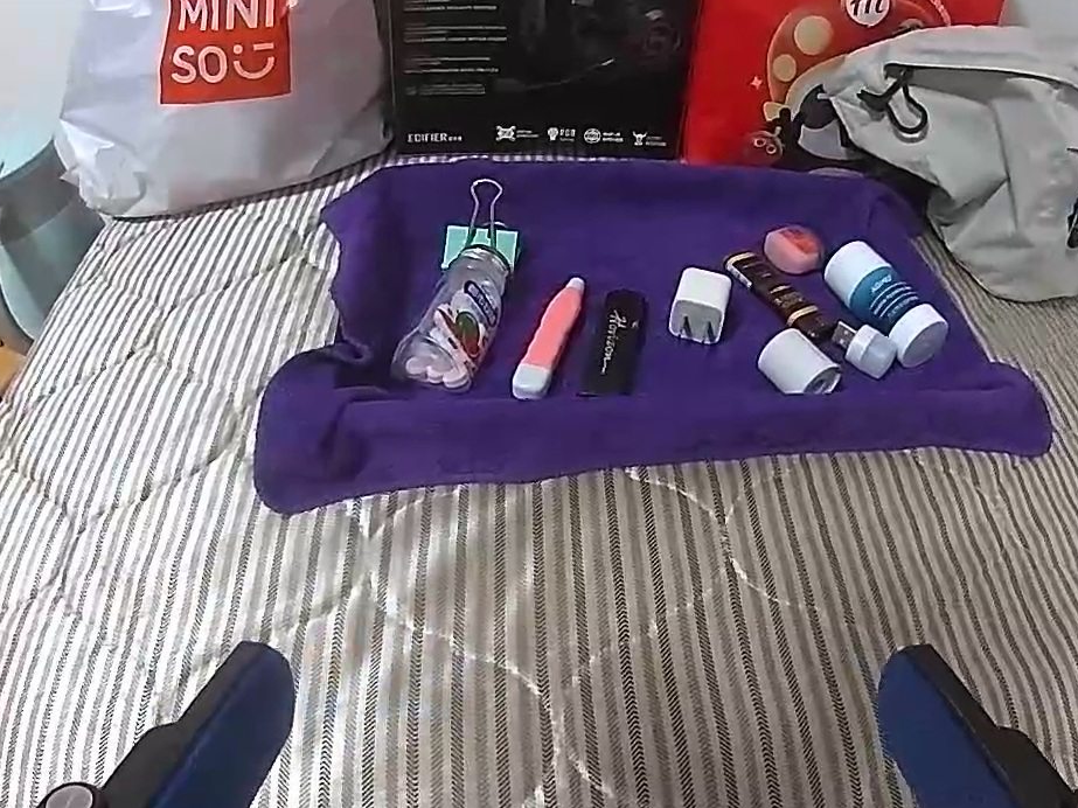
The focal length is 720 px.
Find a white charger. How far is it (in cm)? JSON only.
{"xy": [701, 305], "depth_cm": 35.7}
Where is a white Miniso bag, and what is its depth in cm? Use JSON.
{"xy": [225, 11], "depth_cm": 32.7}
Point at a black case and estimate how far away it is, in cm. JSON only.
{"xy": [613, 343], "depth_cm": 35.1}
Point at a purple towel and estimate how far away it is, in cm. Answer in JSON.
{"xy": [658, 443], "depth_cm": 31.0}
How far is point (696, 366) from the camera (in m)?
0.362
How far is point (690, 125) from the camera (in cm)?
48.8
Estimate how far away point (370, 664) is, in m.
0.254
